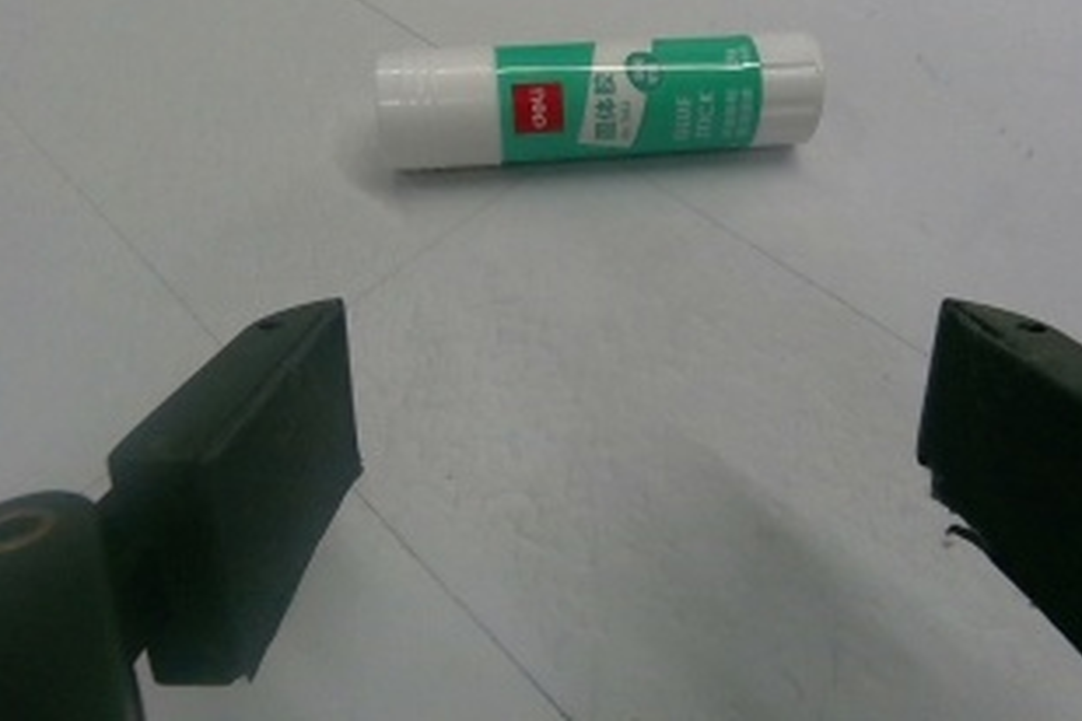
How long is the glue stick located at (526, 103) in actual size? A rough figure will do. 9 cm.
